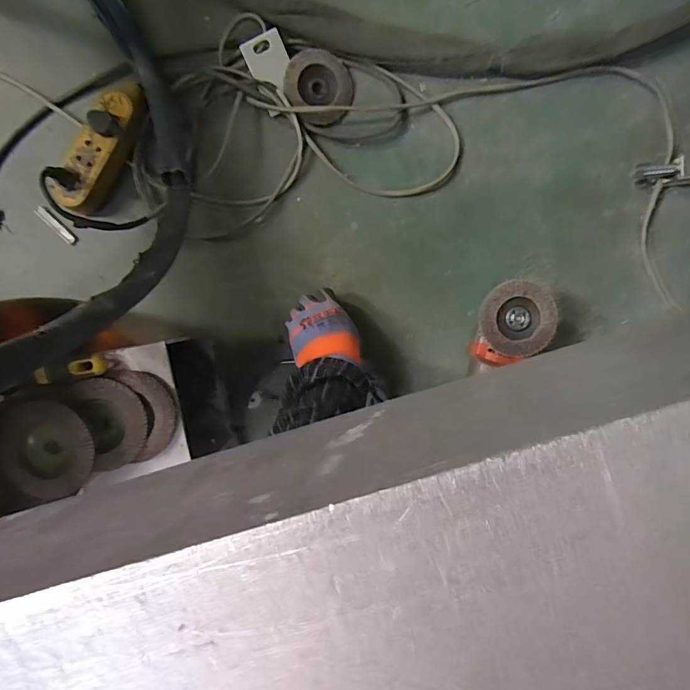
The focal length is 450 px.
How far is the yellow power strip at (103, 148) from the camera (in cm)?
61.8
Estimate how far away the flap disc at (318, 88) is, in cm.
62.4
